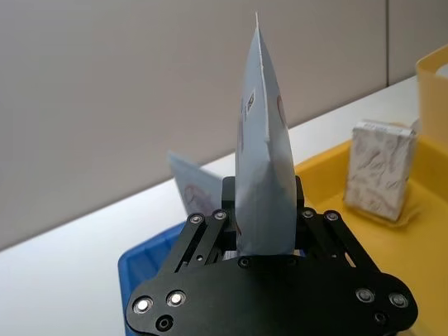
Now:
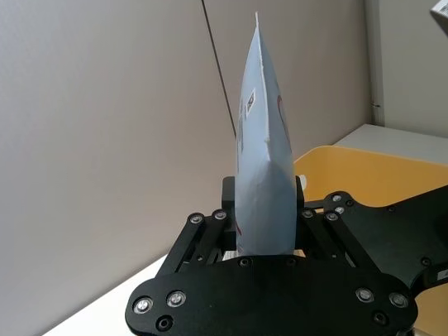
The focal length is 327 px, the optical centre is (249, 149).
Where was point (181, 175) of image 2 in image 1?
[326, 46]
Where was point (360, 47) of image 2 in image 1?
out of view
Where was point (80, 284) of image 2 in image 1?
[229, 132]
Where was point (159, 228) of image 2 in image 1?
[298, 97]
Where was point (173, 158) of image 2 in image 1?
[322, 25]
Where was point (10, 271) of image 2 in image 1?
[181, 105]
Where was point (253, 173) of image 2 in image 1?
moved
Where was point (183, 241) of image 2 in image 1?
on the gripper
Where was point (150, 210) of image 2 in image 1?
[293, 77]
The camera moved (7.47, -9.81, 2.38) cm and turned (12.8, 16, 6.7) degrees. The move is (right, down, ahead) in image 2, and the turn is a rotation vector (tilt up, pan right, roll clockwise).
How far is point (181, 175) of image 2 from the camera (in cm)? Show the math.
Match in image 1: (326, 46)
Lens distortion: small
With the camera's turn undone = (326, 46) rotated by (-12.8, -16, -6.7) degrees = (224, 121)
Shift in y = 121 - 175 = -54 px
Pixels from centre = 121 - 149 = -28 px
Depth = (focal length * move down - pixels from centre * move ahead) / shift = (327 * (-9.81) - (-28) * 2.38) / (-54) = (-3207.87 - (-66.64)) / (-54) = -3141.23 / (-54) = 58.2 cm
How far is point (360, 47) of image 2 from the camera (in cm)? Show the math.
Match in image 1: out of view, so can't triangulate
Estimated depth ≈ 86.2 cm
